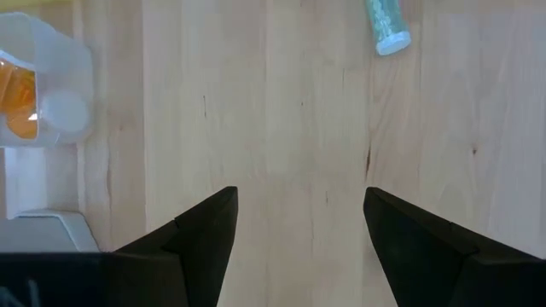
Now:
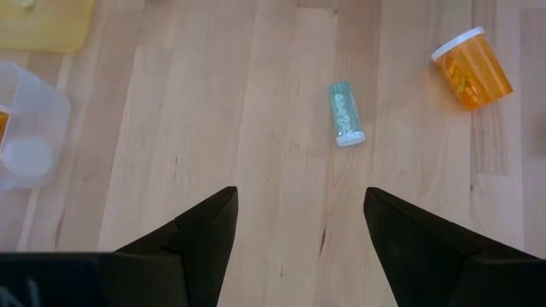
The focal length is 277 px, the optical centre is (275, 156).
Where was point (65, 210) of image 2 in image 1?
[110, 159]
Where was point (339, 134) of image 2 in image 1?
[379, 39]
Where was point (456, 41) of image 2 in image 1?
out of view
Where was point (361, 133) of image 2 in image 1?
[405, 34]
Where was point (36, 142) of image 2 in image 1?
[68, 96]
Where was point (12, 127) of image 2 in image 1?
[40, 85]
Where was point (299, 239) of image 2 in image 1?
[343, 162]
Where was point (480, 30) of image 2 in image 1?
out of view
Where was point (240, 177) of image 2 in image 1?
[272, 105]
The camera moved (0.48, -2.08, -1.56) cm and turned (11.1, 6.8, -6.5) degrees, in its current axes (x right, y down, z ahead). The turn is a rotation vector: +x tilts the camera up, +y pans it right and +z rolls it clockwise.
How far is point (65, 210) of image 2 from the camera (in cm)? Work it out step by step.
Same point in image 1: (110, 159)
Lens distortion: small
Corrected for the turn = (110, 159) rotated by (-11.1, -6.8, 6.5) degrees = (56, 193)
Shift in y = 193 - 210 = -17 px
Pixels from centre = 193 - 156 = 37 px
Depth = (focal length × move down - pixels from centre × move ahead) / shift = (277 × (-2.08) - 37 × (-1.56)) / (-17) = (-576.16 - (-57.72)) / (-17) = -518.44 / (-17) = 30.5 cm
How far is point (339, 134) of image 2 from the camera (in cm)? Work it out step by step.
Same point in image 1: (379, 39)
Lens distortion: small
Corrected for the turn = (379, 39) rotated by (-11.1, -6.8, 6.5) degrees = (347, 110)
Shift in y = 110 - 134 = -24 px
Pixels from centre = 110 - 156 = -46 px
Depth = (focal length × move down - pixels from centre × move ahead) / shift = (277 × (-2.08) - (-46) × (-1.56)) / (-24) = (-576.16 - 71.76) / (-24) = -647.92 / (-24) = 27.0 cm
